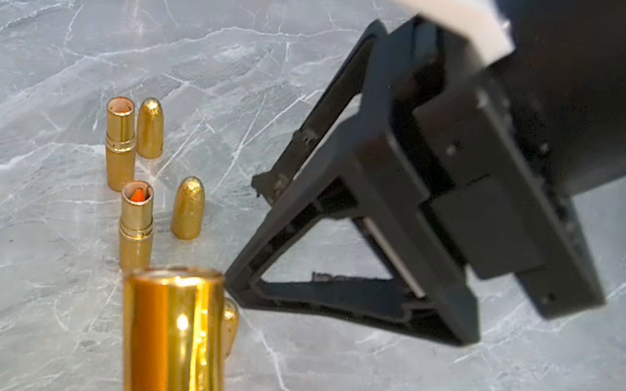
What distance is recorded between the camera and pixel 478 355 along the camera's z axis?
1.028ft

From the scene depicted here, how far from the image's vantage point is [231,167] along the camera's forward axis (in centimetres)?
35.3

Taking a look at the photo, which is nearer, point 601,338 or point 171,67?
point 601,338

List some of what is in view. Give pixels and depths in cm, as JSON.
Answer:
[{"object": "cap", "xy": [187, 206], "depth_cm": 28.6}]

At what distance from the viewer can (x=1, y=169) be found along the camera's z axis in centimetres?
29.0

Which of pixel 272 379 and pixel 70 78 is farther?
pixel 70 78

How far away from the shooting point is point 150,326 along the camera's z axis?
0.221 ft

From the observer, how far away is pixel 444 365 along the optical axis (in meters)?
0.301

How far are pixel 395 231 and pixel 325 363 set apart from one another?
0.145 metres

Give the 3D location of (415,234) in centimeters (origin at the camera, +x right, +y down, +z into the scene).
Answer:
(2.7, 1.1, 15.3)

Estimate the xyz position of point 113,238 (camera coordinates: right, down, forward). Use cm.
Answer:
(-12.1, 2.4, 28.4)

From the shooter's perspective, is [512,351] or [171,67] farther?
[171,67]

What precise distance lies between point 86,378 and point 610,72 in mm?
226

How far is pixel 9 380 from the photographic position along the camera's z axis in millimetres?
211

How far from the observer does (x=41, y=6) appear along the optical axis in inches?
16.45

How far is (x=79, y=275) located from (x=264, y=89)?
223mm

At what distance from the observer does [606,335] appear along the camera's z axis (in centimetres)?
35.3

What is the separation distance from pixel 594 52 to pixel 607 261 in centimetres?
28.6
